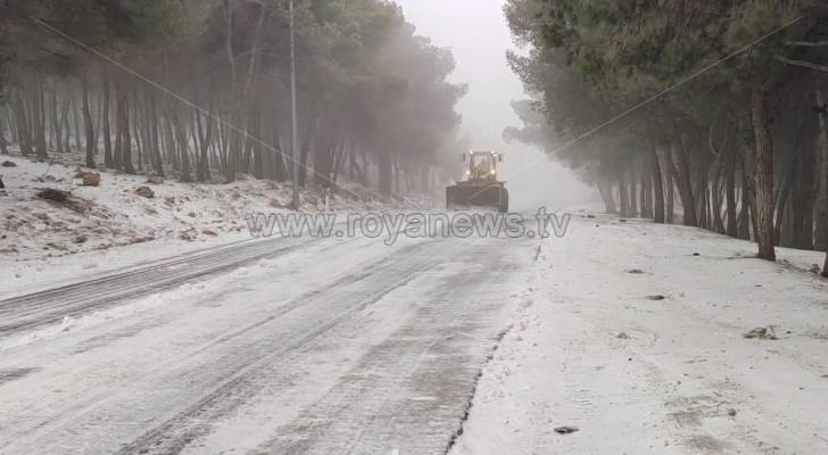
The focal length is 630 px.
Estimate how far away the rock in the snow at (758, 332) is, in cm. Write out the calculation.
Edge pixels: (743, 336), (775, 332)
Physical size ≈ 29.7 cm
Apparent size = √((775 − 743)² + (336 − 332)²) = 32 px
Depth = focal length × physical size ÷ apparent size = 630 × 29.7 ÷ 32 = 584.7 cm
